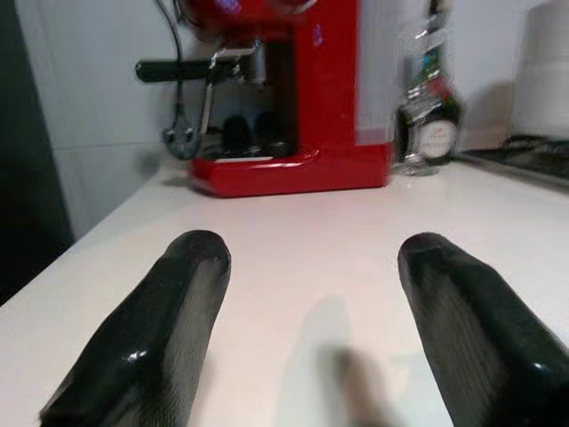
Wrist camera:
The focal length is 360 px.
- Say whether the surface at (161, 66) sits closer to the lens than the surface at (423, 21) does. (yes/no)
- yes
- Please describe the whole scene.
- A red coffee machine stands on a white counter against a pale wall, with a dark bottle to its right. Two black gripper fingers reach in from the bottom of the view. The space on the counter between them looks empty apart from a shadow or reflection.
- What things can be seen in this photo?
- Red coffee machine, dark bottle, white counter, black gripper fingers
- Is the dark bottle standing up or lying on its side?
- The dark bottle is standing upright.
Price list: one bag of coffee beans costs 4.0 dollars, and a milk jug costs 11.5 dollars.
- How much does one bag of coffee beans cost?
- One bag of coffee beans costs 4.0 dollars.
